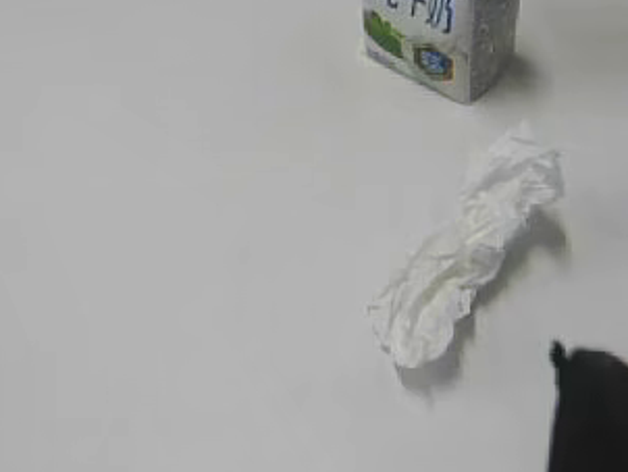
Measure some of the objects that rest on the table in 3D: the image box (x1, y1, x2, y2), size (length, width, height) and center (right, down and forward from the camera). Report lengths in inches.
- crumpled white tissue: [370, 123, 564, 368], [4.1, 1.4, 1.1], [2.3, 0.2, 15.9] in

